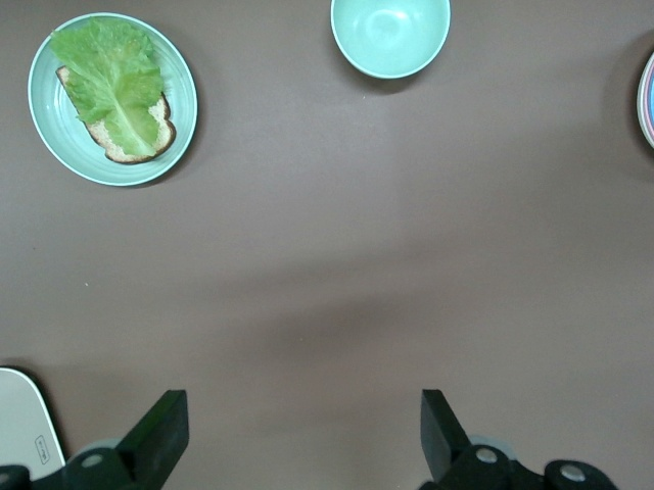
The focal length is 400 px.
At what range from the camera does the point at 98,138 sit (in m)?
0.49

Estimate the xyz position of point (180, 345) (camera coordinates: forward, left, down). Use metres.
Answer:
(0.554, 0.210, 0.135)

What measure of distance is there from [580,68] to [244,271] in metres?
0.51

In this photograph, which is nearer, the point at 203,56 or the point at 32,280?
the point at 203,56

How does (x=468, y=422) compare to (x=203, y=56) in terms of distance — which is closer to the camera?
(x=203, y=56)

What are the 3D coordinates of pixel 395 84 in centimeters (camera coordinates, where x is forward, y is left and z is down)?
(50.5, -8.4, -21.2)

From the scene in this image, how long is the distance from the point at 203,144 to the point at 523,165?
0.42m

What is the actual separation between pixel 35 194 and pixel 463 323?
603mm

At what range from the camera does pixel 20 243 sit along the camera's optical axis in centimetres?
52.4

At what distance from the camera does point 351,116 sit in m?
0.51

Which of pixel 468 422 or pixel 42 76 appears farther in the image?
pixel 468 422

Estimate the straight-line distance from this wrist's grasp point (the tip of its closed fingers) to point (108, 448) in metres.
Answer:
0.07

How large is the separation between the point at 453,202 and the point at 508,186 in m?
0.08

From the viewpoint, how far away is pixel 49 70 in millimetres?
475

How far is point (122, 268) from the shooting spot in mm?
534

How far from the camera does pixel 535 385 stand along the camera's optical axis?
57.7 centimetres

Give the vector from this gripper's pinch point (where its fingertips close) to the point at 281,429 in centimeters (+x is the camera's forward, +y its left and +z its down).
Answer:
(41.4, 6.1, 20.2)

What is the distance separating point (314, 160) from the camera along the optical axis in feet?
1.70

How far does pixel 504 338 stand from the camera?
0.56 m

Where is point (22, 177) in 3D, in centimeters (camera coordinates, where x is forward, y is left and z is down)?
(51.1, 40.0, -9.4)

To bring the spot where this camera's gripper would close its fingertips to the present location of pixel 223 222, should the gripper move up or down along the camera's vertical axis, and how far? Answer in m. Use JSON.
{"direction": "up", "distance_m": 0.099}

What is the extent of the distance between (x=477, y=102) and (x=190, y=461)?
0.65 metres

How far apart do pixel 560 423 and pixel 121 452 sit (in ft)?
2.15

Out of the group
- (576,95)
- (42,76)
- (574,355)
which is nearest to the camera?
(42,76)

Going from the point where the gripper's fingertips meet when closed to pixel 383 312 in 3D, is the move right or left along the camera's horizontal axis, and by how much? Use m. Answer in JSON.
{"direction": "right", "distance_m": 0.085}

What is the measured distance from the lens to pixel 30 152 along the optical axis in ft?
1.66

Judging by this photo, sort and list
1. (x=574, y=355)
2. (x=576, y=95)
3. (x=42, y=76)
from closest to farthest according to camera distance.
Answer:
(x=42, y=76) < (x=576, y=95) < (x=574, y=355)
